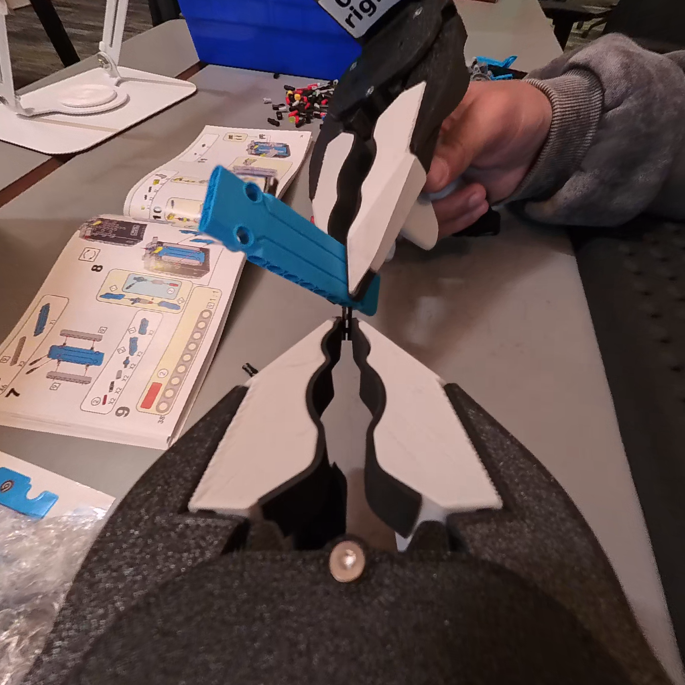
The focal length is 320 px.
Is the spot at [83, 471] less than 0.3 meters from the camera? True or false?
True
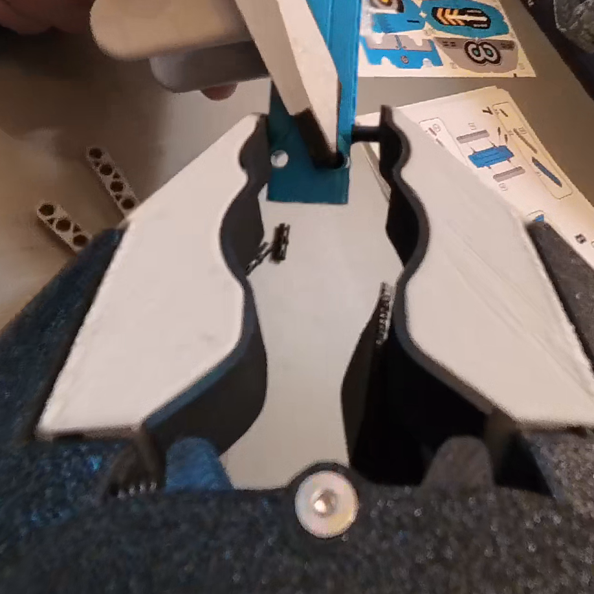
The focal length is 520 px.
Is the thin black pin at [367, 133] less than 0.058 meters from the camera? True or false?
False
